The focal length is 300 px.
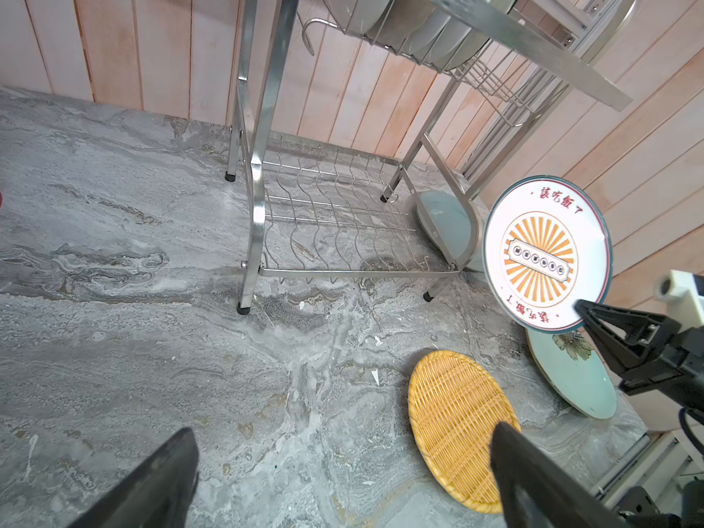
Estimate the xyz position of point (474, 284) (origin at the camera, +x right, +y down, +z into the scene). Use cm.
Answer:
(24.5, 4.0, 60.0)

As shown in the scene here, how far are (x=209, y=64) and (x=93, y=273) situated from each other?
380 millimetres

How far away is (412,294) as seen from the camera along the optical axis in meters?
0.508

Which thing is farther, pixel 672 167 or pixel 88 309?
pixel 672 167

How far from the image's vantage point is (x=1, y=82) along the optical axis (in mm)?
413

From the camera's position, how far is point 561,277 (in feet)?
1.239

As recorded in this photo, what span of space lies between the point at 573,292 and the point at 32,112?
0.747 meters

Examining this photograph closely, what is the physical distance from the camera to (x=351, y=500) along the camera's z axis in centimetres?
29.4

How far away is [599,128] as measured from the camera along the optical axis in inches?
27.19

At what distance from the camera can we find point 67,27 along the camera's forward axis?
0.407 metres

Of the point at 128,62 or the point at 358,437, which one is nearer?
the point at 358,437

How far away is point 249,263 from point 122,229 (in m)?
0.187

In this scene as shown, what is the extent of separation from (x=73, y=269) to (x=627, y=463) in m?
0.833

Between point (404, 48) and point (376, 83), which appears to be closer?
point (404, 48)

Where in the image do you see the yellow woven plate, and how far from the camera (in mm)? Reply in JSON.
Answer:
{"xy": [456, 420], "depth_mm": 391}

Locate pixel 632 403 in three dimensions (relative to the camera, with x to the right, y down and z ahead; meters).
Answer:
(0.596, 0.278, 0.640)

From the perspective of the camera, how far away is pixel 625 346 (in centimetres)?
33.3

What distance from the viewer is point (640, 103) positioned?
0.636 m
